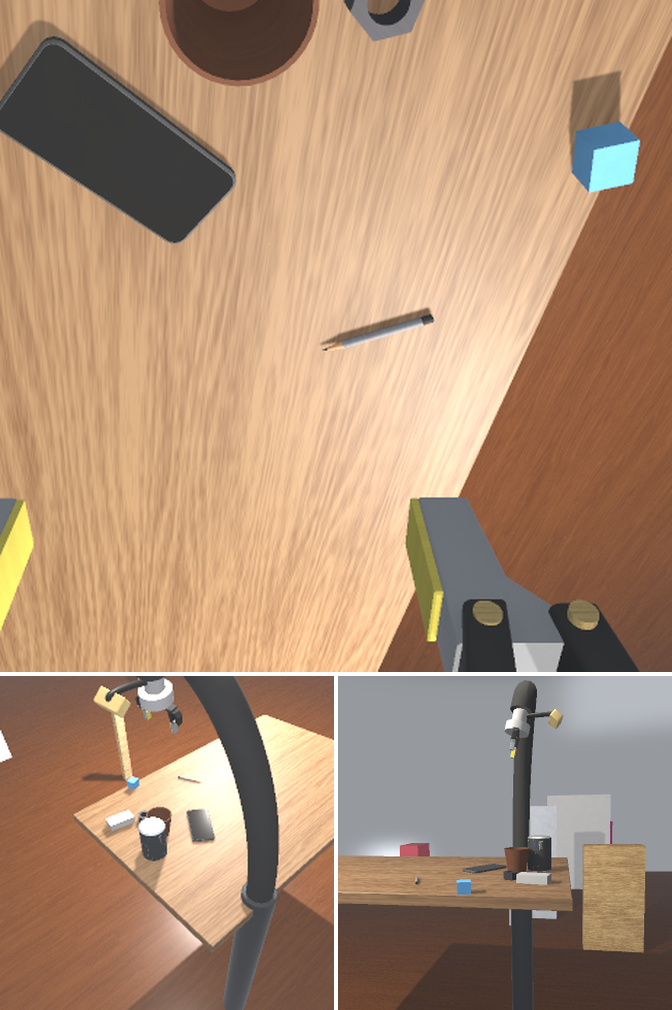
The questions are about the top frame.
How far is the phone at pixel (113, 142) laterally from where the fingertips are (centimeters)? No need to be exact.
Should be 9 cm to the left.
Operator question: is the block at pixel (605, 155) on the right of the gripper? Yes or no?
Yes
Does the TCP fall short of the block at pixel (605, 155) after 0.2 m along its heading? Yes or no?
Yes
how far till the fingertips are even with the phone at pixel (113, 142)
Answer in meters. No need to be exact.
Roughly 0.36 m ahead of the tips.
